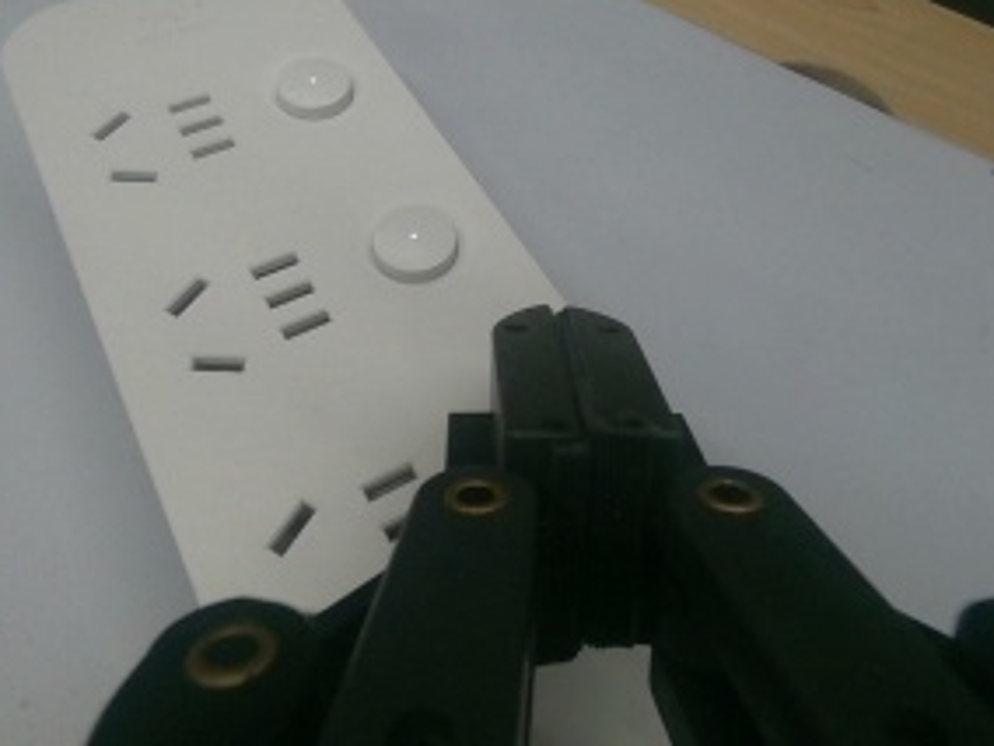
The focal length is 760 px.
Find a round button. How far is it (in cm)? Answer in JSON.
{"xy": [414, 246], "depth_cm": 12.4}
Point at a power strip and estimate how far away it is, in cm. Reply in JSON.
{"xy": [306, 264], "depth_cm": 12.2}
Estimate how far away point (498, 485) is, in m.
0.07
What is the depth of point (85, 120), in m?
0.14
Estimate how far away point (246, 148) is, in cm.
13.4
